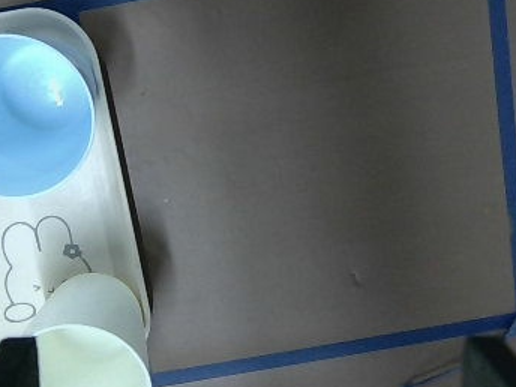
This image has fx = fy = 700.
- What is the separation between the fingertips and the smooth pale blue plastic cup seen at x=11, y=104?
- 26.7cm
